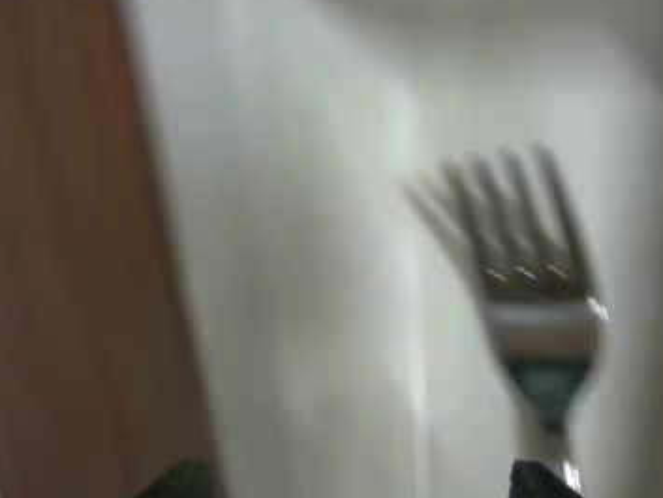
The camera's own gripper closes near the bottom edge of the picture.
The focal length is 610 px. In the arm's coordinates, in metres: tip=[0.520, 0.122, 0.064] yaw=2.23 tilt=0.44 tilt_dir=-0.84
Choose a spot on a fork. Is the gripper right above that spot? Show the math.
Fork: pixel (543, 311)
Where the gripper would land: (469, 299)
Error right in the image ≈ 0.018 m
Error up in the image ≈ 0.002 m
Image right, in the arm's axes = (cos(yaw), sin(yaw)) = (cos(2.23), sin(2.23)) = (-0.612, 0.790)
Image up, in the arm's axes = (-sin(yaw), cos(yaw)) = (-0.790, -0.612)
Move = error right · image right + error up · image up = 0.018 · (-0.612, 0.790) + 0.002 · (-0.790, -0.612) = (-0.013, 0.013) m
Target = tip + move = (0.520, 0.122) + (-0.013, 0.013) = (0.507, 0.135) m
Distance to move = √((-0.013)² + 0.013²) = 0.018 m
Lined up (within 0.02 m)? 0.018 < 0.02, so yes
